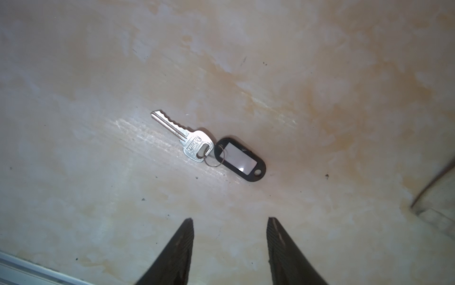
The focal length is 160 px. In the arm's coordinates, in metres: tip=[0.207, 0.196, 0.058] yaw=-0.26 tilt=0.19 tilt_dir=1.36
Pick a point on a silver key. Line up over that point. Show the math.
Silver key: at (193, 140)
Going straight down, the gripper lands at: (228, 181)
Offset right in the image ~ -0.028 m
Offset up in the image ~ 0.036 m
Image right, in the arm's axes = (cos(yaw), sin(yaw)) = (cos(-0.26), sin(-0.26)) = (0.966, -0.257)
Image up, in the arm's axes = (-sin(yaw), cos(yaw)) = (0.257, 0.966)
Move = offset right * image right + offset up * image up = -0.028 * (0.966, -0.257) + 0.036 * (0.257, 0.966) = (-0.018, 0.042) m
Target = tip + move = (0.207, 0.196) + (-0.018, 0.042) = (0.189, 0.238) m
Length of the move = sqrt((-0.018)**2 + 0.042**2) = 0.046 m
Lined up before moving (within 0.02 m)? 0.046 >= 0.02, so no
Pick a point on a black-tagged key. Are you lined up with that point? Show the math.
Black-tagged key: at (242, 161)
Going straight down, the gripper lands at: (228, 181)
Offset right in the image ~ 0.012 m
Offset up in the image ~ 0.019 m
Image right, in the arm's axes = (cos(yaw), sin(yaw)) = (cos(-0.26), sin(-0.26)) = (0.966, -0.257)
Image up, in the arm's axes = (-sin(yaw), cos(yaw)) = (0.257, 0.966)
Move = offset right * image right + offset up * image up = 0.012 * (0.966, -0.257) + 0.019 * (0.257, 0.966) = (0.016, 0.015) m
Target = tip + move = (0.207, 0.196) + (0.016, 0.015) = (0.223, 0.211) m
Length of the move = sqrt(0.016**2 + 0.015**2) = 0.022 m
Lined up (within 0.02 m)? 0.022 >= 0.02, so no
